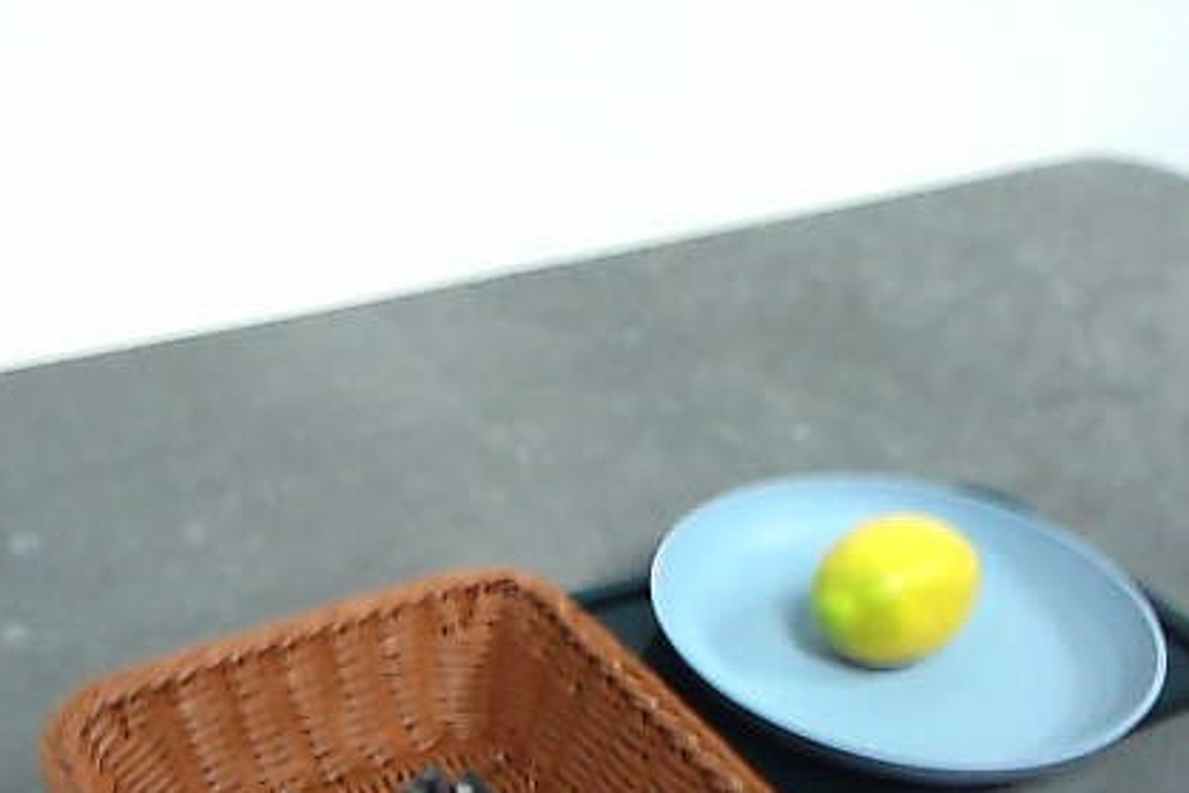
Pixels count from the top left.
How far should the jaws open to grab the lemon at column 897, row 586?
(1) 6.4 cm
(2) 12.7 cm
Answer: 1
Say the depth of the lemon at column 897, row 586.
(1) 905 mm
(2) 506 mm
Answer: 2
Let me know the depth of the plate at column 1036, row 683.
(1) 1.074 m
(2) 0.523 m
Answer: 2
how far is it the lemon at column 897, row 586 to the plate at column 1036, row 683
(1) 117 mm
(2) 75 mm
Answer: 2
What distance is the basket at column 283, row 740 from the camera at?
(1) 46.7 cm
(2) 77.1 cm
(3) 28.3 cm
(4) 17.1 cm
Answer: 1
